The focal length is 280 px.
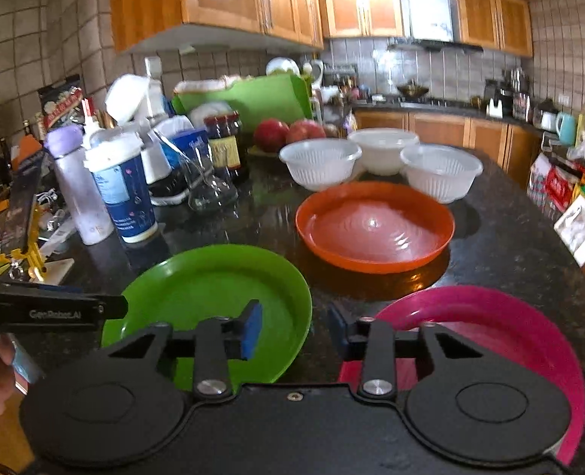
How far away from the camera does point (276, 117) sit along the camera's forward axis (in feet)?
2.417

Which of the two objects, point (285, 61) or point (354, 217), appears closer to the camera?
point (354, 217)

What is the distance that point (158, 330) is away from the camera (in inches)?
3.14

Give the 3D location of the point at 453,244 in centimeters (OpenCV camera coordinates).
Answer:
(18.9, 0.8, 29.5)

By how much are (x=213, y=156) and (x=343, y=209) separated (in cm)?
25.2

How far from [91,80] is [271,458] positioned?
1.215 m

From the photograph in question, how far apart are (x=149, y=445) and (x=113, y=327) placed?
0.229m

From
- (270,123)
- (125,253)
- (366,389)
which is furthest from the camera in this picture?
(270,123)

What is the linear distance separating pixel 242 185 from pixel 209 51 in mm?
1243

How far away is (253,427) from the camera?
0.044 meters

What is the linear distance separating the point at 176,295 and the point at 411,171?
34.4 cm

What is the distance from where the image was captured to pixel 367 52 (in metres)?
2.521

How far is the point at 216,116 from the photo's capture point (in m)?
0.456

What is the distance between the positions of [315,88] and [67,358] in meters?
2.612

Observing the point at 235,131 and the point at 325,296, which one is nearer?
the point at 325,296

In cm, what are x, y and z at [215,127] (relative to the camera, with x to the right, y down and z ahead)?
(-13.5, -19.3, 45.9)

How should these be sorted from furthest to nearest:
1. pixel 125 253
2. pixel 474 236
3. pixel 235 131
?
pixel 235 131
pixel 125 253
pixel 474 236

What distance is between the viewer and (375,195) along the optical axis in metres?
0.398

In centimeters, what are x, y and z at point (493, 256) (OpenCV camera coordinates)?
(23.2, 2.2, 26.6)

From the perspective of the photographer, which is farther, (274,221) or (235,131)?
(235,131)

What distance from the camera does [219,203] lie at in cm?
43.9

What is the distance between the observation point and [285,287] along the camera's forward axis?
257 mm

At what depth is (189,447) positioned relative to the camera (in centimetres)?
3.7
